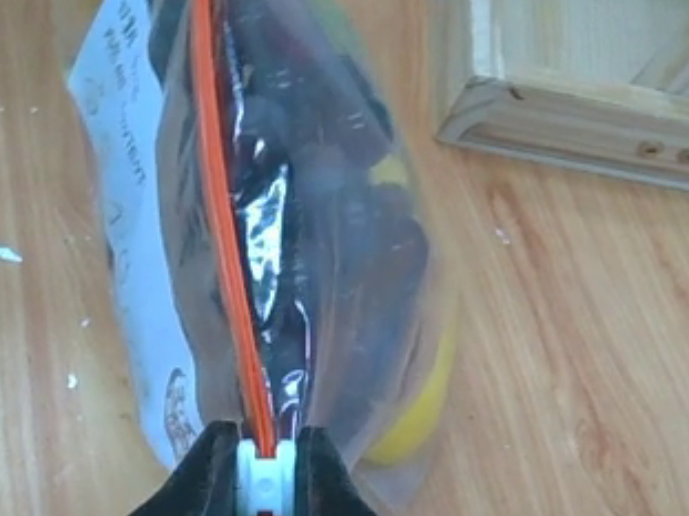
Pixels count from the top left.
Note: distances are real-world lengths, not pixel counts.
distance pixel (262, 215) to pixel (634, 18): 17 inches.
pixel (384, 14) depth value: 19 inches.
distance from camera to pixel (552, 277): 17 inches.
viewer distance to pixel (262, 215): 7 inches.
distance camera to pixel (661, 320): 17 inches.
